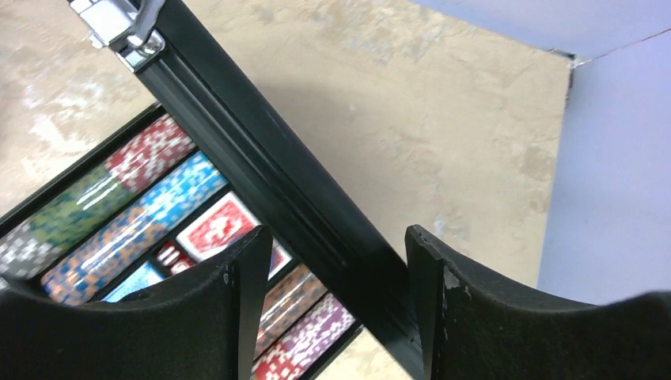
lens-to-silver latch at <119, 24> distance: 10.7 cm
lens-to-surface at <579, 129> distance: 46.3 cm
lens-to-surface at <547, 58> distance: 45.5 cm
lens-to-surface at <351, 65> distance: 38.8 cm
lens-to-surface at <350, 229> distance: 13.5 cm
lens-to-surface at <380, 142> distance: 39.6 cm
